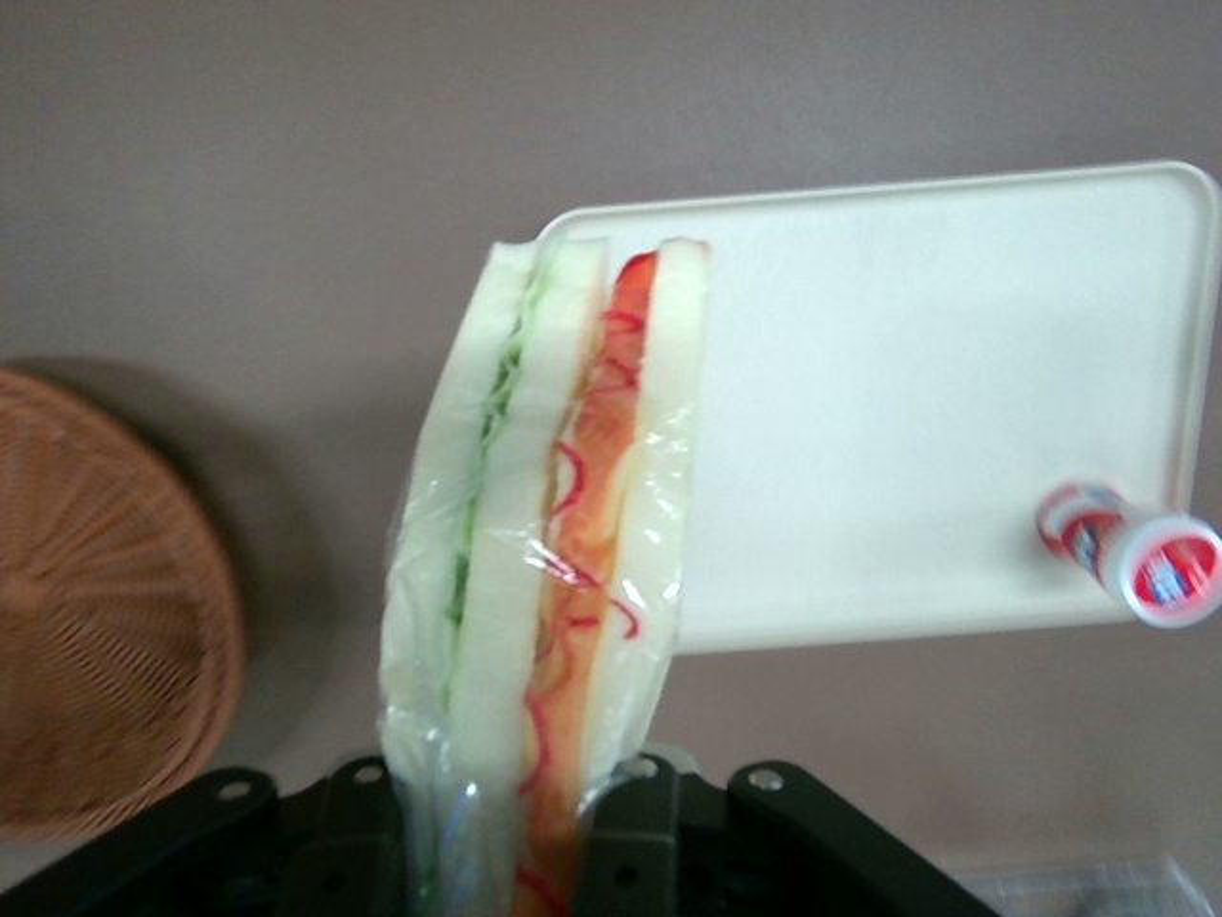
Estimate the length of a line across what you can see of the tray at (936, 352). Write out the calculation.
True size ≈ 27.2 cm
Edge pixels: (879, 188), (915, 636)
Apparent size = √((915 − 879)² + (636 − 188)²) = 449 px
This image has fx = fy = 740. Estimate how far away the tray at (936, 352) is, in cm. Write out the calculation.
Depth = focal length × true size / apparent size = 740 × 27.2 / 449 = 44.8 cm
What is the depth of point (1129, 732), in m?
0.489
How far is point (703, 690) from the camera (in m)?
0.484
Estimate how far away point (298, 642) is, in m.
0.477
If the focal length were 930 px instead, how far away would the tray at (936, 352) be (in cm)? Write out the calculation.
Depth = focal length × true size / apparent size = 930 × 27.2 / 449 = 56.3 cm
